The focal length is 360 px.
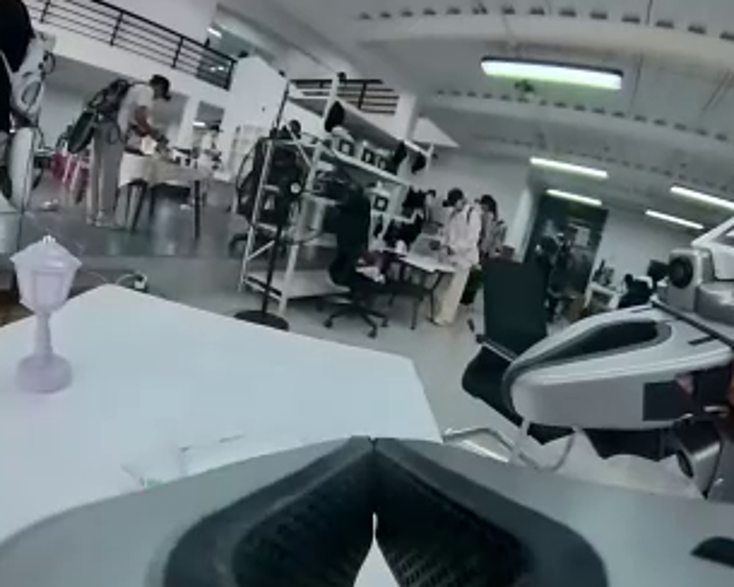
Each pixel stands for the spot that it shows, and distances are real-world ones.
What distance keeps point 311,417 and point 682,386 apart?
1.536 feet

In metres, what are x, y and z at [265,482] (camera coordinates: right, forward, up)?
(-0.023, 0.078, -0.044)

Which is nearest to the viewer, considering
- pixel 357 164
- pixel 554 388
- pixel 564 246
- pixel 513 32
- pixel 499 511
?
pixel 499 511

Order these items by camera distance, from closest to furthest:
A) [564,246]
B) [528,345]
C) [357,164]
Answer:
[528,345]
[357,164]
[564,246]

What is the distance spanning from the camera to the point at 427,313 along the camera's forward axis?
4.172 m

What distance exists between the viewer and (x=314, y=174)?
2.873 metres

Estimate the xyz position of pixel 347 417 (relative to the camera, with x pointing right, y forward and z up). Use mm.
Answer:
(-29, 541, -189)

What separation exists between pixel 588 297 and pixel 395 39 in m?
4.093

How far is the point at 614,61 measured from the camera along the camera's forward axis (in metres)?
2.422

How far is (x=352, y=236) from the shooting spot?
3357 mm

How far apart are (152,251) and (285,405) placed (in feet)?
9.905

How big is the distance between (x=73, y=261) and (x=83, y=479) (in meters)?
0.255

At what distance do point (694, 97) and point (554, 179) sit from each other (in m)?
2.277

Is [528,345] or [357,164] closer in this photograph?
[528,345]

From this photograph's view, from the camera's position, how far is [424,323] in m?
3.860

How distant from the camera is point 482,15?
2.486 m

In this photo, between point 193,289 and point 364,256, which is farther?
point 364,256

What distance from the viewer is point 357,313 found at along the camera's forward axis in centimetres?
352.4

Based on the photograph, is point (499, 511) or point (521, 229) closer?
point (499, 511)

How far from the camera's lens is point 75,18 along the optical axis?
3.897 meters

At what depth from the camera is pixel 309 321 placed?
3.008m

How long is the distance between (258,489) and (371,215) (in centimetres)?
353.1

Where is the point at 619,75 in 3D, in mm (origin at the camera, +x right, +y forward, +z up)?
(1926, 2127, 1615)
